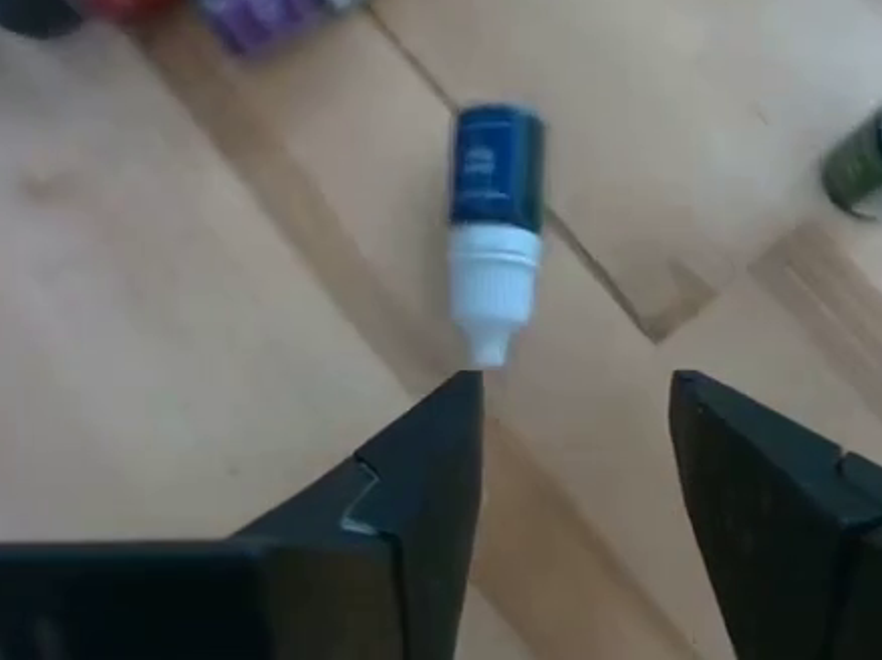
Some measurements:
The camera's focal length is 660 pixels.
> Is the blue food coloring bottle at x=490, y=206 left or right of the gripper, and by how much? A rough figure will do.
left by 2 centimeters
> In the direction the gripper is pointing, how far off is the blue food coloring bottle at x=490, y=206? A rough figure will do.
approximately 2 centimeters
